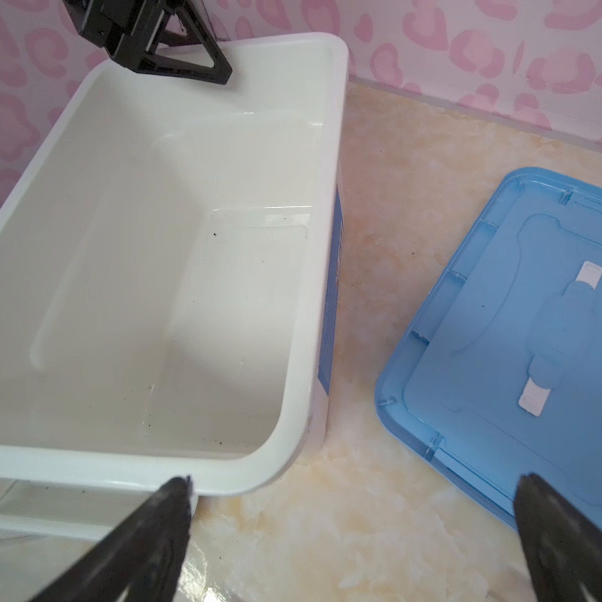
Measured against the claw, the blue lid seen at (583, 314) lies right.
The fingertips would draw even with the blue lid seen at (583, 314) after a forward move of 8.7 inches.
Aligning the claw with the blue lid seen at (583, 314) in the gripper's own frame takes 8.9 inches right and 2.7 inches down.
